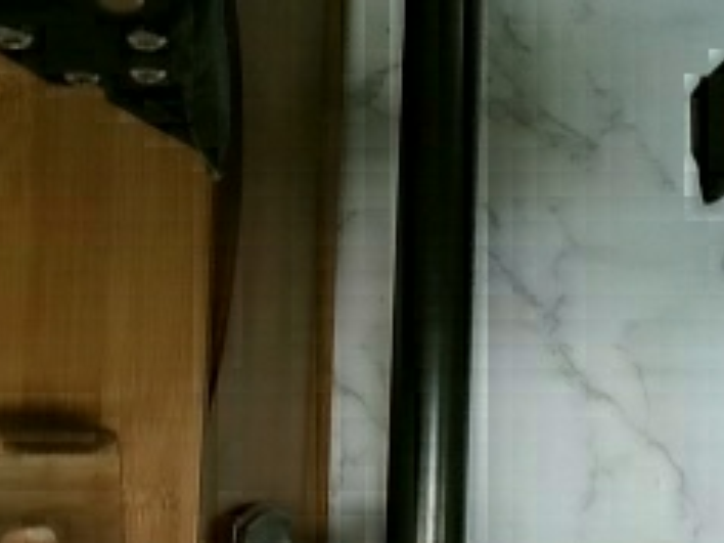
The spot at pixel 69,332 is 12.6 cm above the countertop.
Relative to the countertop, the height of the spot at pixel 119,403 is 12.6 cm.
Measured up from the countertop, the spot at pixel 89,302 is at 12.6 cm.
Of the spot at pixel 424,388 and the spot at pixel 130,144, the spot at pixel 424,388 is lower.
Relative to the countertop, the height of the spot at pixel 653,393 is 0.0 cm.
